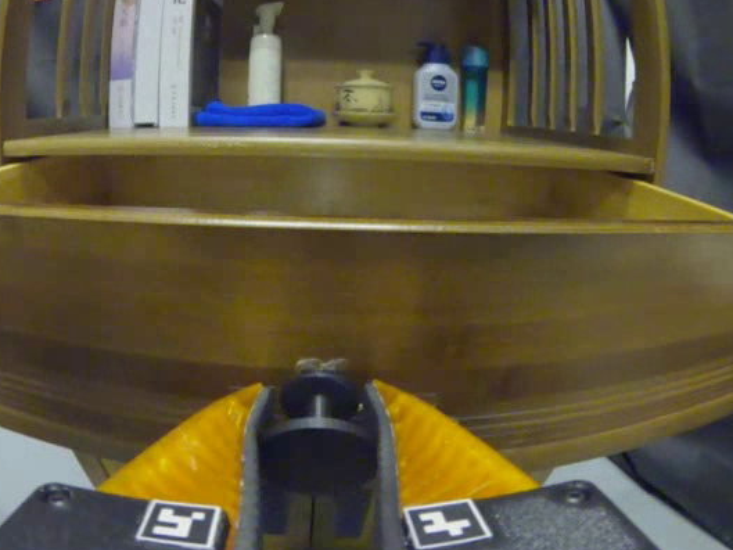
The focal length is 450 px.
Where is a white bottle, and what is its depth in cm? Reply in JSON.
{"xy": [265, 42], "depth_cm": 55.2}
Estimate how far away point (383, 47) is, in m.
0.60
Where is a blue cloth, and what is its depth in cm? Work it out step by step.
Location: (277, 115)
Opposite edges: (196, 114), (323, 114)
Size in pixels = 323 - 196 = 127 px
Actual size ≈ 14.4 cm
Depth = focal length * actual size / size in pixels = 450 * 14.4 / 127 = 51.0 cm
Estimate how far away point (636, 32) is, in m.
0.28
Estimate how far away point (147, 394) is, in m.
0.15
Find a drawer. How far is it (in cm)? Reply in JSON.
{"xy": [93, 288], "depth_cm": 13.9}
